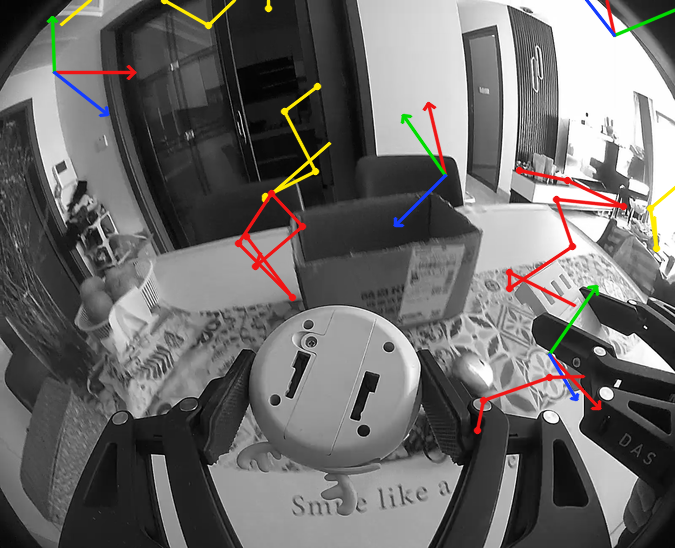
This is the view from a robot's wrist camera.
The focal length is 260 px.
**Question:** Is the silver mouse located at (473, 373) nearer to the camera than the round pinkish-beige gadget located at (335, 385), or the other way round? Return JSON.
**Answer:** {"value": "round pinkish-beige gadget"}

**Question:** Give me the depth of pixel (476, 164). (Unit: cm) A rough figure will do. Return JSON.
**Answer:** {"value_cm": 316}

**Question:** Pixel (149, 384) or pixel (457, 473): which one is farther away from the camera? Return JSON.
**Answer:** {"value": "pixel (149, 384)"}

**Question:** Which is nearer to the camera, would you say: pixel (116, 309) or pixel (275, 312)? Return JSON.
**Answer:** {"value": "pixel (116, 309)"}

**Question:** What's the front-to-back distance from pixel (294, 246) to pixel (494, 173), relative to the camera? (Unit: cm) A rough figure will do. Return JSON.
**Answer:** {"value_cm": 268}

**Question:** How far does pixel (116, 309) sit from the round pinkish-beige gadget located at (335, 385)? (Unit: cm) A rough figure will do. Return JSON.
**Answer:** {"value_cm": 39}

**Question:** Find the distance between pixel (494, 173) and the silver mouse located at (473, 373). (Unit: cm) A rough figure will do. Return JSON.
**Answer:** {"value_cm": 389}

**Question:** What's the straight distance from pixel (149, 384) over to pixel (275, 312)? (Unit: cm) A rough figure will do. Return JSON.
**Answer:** {"value_cm": 25}

